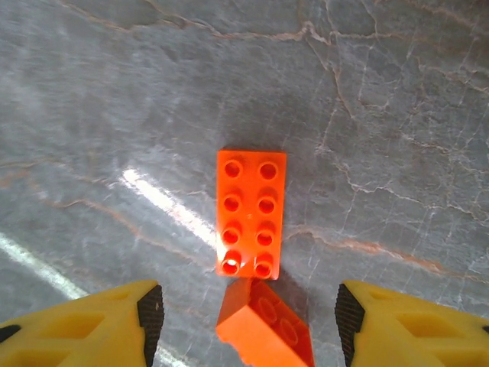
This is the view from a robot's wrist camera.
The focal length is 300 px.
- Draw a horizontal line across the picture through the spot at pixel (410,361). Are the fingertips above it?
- Yes.
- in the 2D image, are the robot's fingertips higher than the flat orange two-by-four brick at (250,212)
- No.
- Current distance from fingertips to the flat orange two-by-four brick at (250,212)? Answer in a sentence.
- From the fingertips, the distance to the flat orange two-by-four brick at (250,212) comes to 52 millimeters.
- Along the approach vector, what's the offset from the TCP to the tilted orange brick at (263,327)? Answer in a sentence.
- The remaining forward travel before the fingers are even with the tilted orange brick at (263,327) is 21 millimeters.
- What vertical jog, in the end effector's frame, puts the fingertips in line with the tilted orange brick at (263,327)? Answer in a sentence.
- For the arm to point straight at the tilted orange brick at (263,327), its up/down shift in the gripper's own frame is 42 millimeters down.
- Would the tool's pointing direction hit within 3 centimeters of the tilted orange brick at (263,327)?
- No
